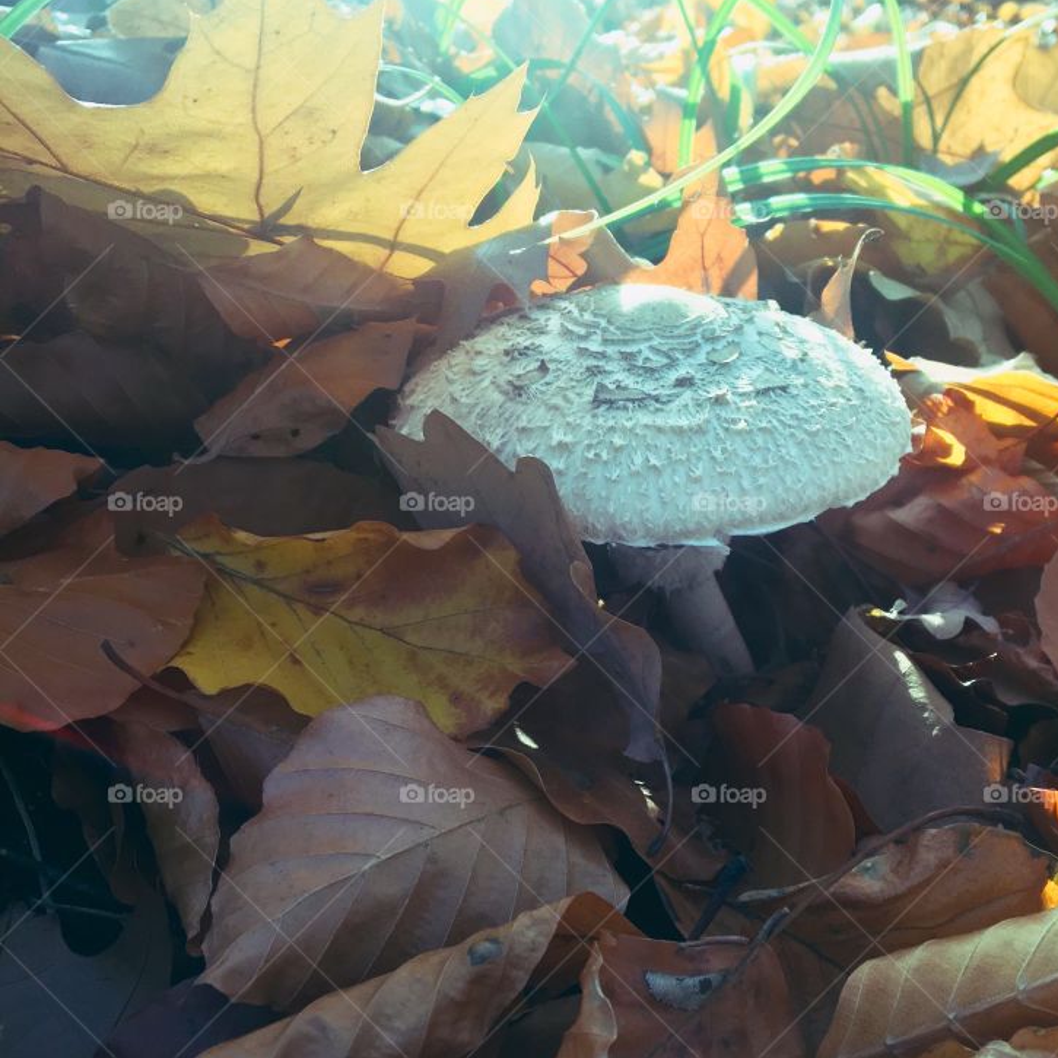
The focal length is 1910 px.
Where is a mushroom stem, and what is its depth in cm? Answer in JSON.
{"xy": [692, 600], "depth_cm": 35.9}
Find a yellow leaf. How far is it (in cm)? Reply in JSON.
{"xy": [371, 618], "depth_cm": 31.2}
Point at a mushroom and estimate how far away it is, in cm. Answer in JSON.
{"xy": [674, 426], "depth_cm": 32.3}
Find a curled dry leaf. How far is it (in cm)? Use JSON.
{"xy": [337, 1054], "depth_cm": 26.8}
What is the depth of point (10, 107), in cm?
29.9
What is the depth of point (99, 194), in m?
0.318
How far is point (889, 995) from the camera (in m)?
0.281
